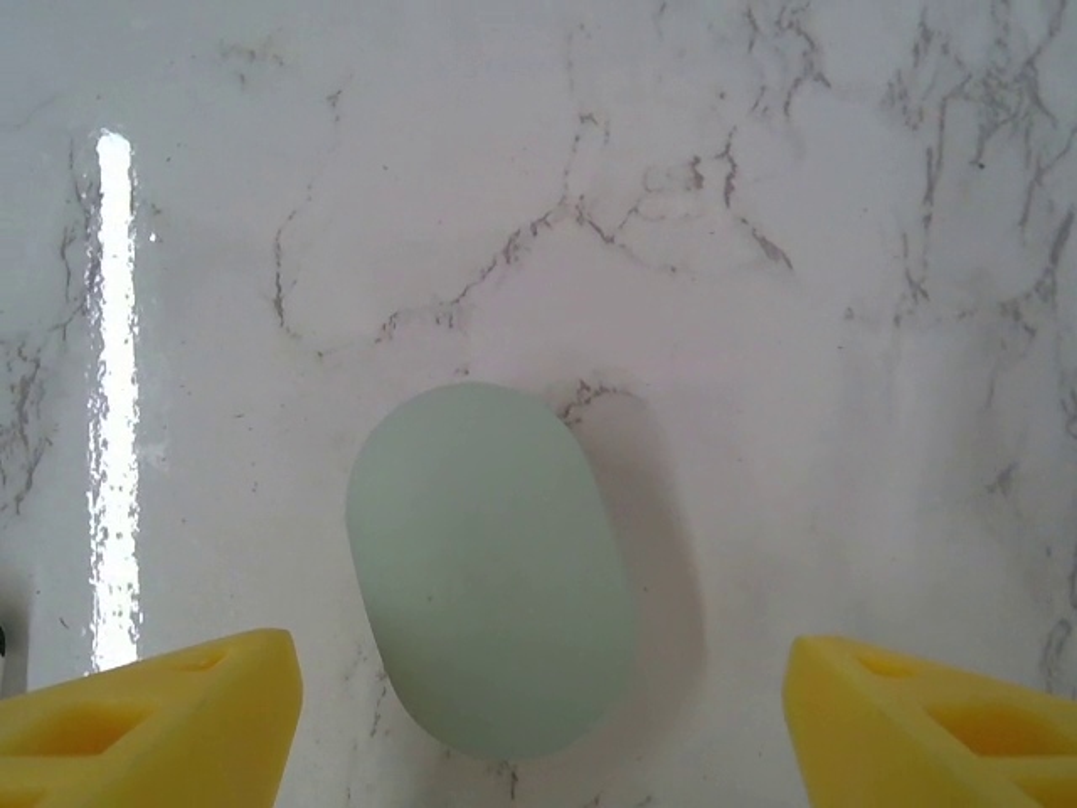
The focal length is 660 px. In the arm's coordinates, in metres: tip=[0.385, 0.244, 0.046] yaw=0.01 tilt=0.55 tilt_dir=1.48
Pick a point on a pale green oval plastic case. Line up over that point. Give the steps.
Pale green oval plastic case: pixel (488, 569)
Going straight down, the gripper lands at: (546, 644)
Error right in the picture ≈ -0.009 m
Error up in the picture ≈ 0.012 m
Picture right, in the arm's axes = (cos(yaw), sin(yaw)) = (cos(0.01), sin(0.01)) = (1.000, 0.010)
Picture up, in the arm's axes = (-sin(yaw), cos(yaw)) = (-0.010, 1.000)
Move = error right × picture right + error up × picture up = -0.009 × (1.000, 0.010) + 0.012 × (-0.010, 1.000) = (-0.009, 0.012) m
Target = tip + move = (0.385, 0.244) + (-0.009, 0.012) = (0.376, 0.256) m
Distance to move = √((-0.009)² + 0.012²) = 0.015 m
Lined up before the move (within 0.02 m)? 0.015 < 0.02, so yes
